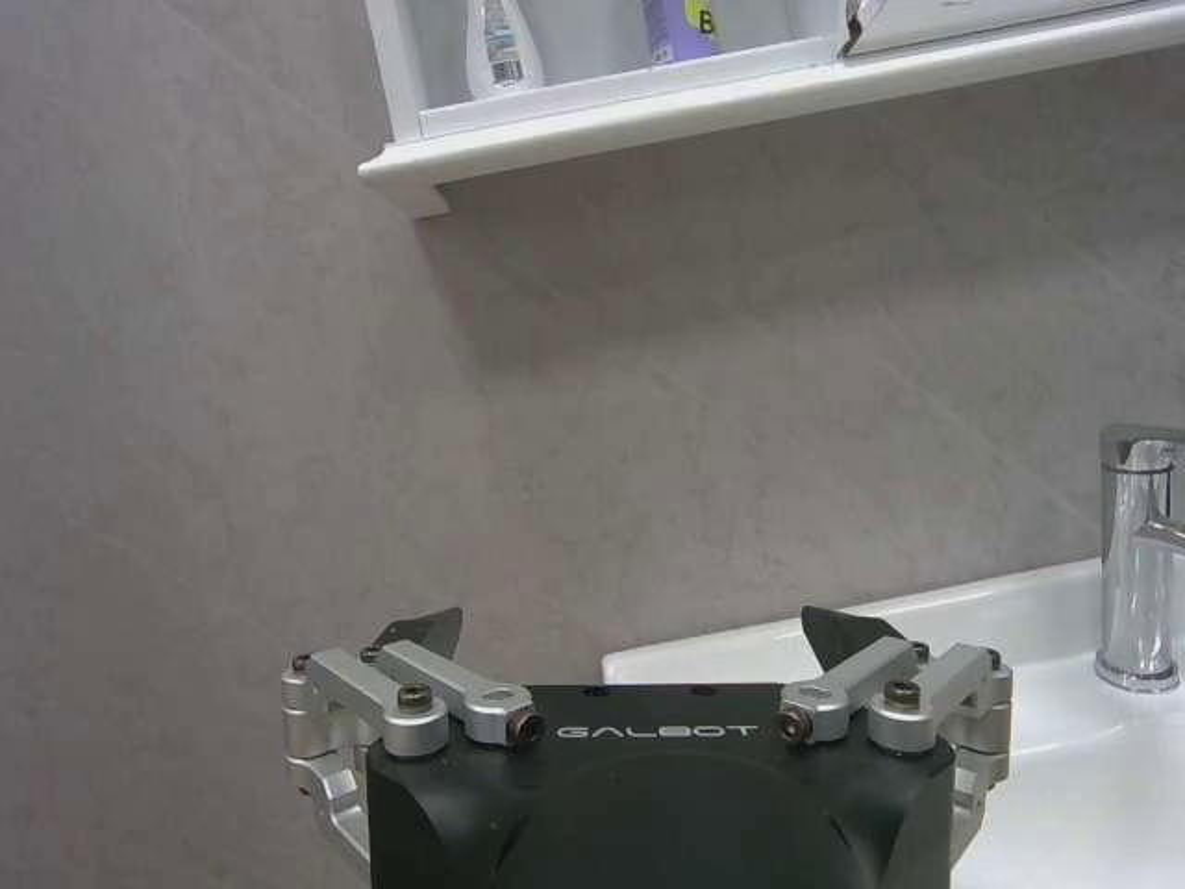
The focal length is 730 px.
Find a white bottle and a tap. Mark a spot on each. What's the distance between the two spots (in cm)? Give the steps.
White bottle: pixel (504, 63), depth ≈ 45.7 cm
Tap: pixel (1141, 532), depth ≈ 49.8 cm
Gap in the image plane ≈ 52.6 cm
Depth gap = 49.8 − 45.7 = 4.1 cm
Straight-line distance = √(gap in the image plane² + depth gap²) = √(52.6² + 4.1²) = 52.8 cm
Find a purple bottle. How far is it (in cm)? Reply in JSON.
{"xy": [680, 37], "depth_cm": 45.3}
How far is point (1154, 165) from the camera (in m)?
0.548
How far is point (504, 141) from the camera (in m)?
0.419
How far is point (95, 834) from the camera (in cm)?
60.5
